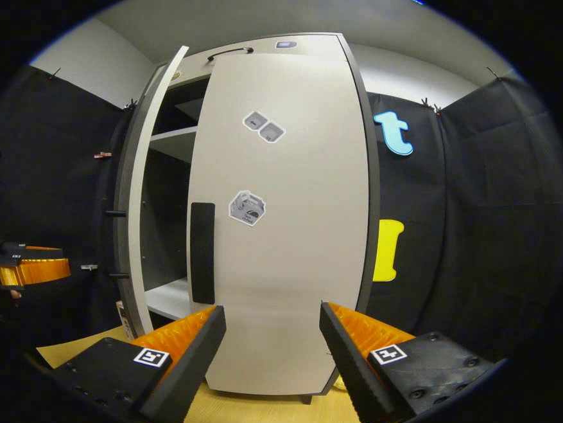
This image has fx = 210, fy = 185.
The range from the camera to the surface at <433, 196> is 0.79 m.
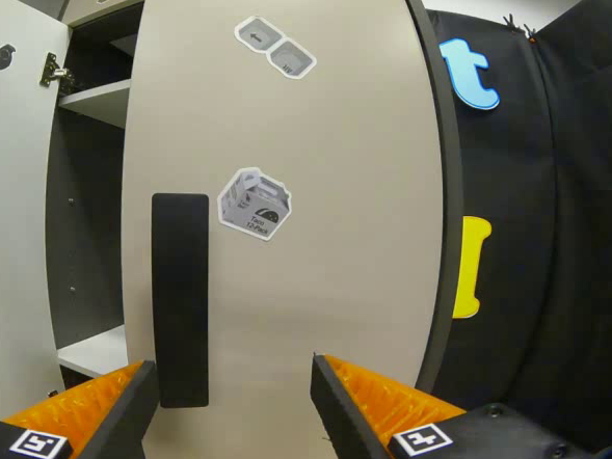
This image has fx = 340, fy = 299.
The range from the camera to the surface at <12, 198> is 0.29 m.
